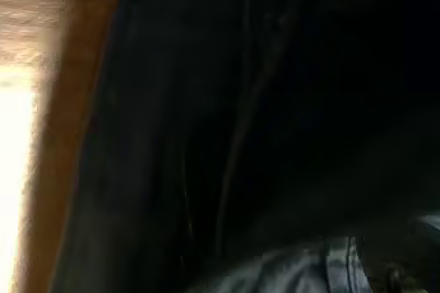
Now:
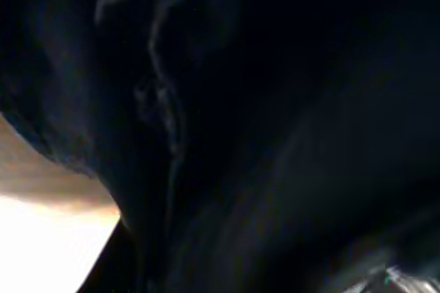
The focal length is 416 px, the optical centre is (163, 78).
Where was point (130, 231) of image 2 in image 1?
on the gripper
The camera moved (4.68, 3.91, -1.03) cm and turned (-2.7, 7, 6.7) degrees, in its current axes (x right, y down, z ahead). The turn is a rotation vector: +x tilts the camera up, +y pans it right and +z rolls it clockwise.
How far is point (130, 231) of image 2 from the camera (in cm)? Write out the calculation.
Same point in image 1: it moves with the camera, so can't triangulate
Depth by eye ≈ 7.6 cm
